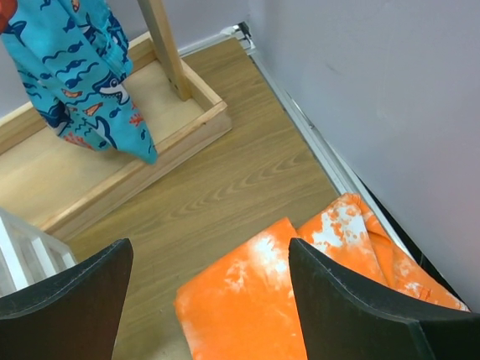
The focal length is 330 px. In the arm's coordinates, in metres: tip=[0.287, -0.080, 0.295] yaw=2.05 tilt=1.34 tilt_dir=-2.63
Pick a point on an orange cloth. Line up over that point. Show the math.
Orange cloth: pixel (237, 315)
Where the gripper would land: (248, 320)
Gap right in the image ≈ -0.012 m
Gap up in the image ≈ 0.006 m
Image right, in the arm's axes = (cos(yaw), sin(yaw)) = (cos(2.05), sin(2.05)) = (-0.461, 0.887)
Image up, in the arm's axes = (-sin(yaw), cos(yaw)) = (-0.887, -0.461)
Move = gap right · image right + gap up · image up = -0.012 · (-0.461, 0.887) + 0.006 · (-0.887, -0.461) = (0.000, -0.013) m
Target = tip + move = (0.287, -0.080) + (0.000, -0.013) = (0.287, -0.093) m
Distance to move = √(0.000² + (-0.013)²) = 0.013 m
Already lined up (within 0.02 m)? 0.013 < 0.02, so yes
